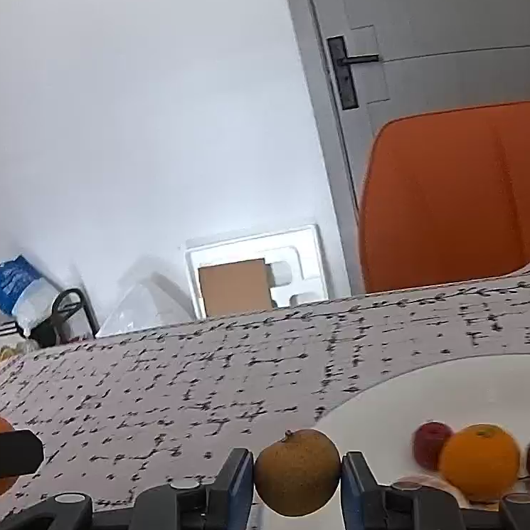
Input: If this photo were printed on thin paper and viewed through the back against a light, would the small orange fruit at (481, 457) appear to the left or right of the greenish-brown fruit at (294, 470)? Answer in JSON.
Output: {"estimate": "left"}
Input: If you cut the photo vertically between the greenish-brown fruit at (294, 470) and the small orange fruit at (481, 457), would the small orange fruit at (481, 457) be on the right-hand piece? Answer in JSON.
Output: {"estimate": "yes"}
Input: If the small orange fruit at (481, 457) were put where the greenish-brown fruit at (294, 470) is and the greenish-brown fruit at (294, 470) where the small orange fruit at (481, 457) is, would the greenish-brown fruit at (294, 470) be moving toward the camera? Answer in JSON.
Output: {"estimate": "no"}
